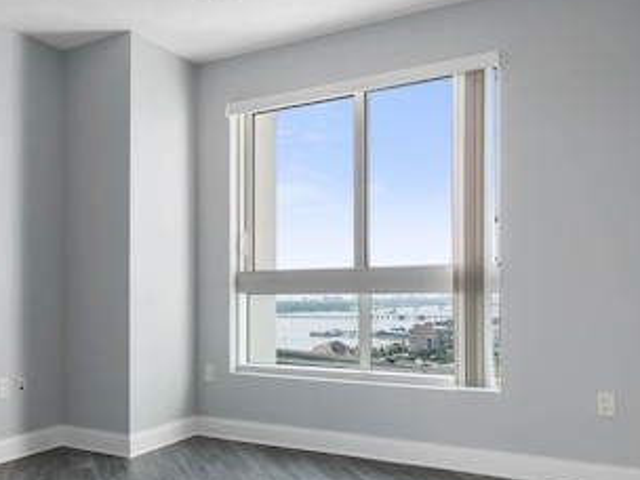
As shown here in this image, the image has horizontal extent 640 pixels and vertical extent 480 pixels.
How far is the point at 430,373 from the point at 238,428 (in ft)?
4.24

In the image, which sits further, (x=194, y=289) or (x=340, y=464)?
(x=194, y=289)

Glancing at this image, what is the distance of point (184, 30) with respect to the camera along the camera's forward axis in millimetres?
3883

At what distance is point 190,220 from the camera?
4285 millimetres

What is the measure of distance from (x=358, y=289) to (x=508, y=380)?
3.35 feet

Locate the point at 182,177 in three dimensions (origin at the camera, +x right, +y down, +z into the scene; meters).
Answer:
(-0.96, -0.41, 4.23)

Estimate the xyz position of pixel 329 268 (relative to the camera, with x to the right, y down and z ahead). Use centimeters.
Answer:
(4, 20, 408)

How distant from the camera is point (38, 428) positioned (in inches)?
140

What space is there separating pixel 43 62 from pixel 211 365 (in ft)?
7.39

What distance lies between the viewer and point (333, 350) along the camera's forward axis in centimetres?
409

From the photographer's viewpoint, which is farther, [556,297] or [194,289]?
[194,289]

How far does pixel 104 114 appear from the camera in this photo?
3.86 metres

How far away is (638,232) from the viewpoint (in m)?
3.26

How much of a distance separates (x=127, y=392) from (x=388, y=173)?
2084mm

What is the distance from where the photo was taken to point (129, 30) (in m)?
3.84

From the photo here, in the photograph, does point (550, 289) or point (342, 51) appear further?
point (342, 51)

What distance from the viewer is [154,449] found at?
3.69 m

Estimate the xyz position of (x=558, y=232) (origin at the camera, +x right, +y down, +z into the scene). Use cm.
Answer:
(118, -1, 340)

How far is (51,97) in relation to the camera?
3928mm

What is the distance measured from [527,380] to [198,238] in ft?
7.42

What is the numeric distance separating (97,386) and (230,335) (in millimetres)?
943
